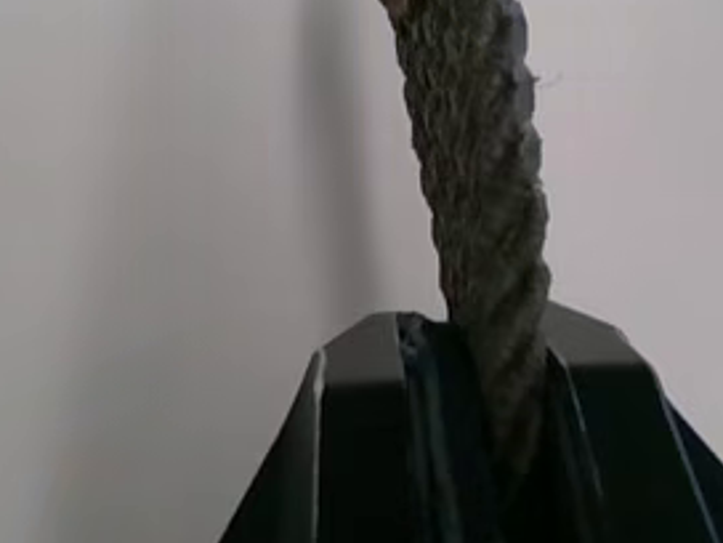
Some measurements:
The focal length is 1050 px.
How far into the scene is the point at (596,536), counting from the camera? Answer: approximately 6.0cm
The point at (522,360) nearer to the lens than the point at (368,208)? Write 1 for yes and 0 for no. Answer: 1
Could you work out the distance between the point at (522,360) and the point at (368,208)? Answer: approximately 10.7cm
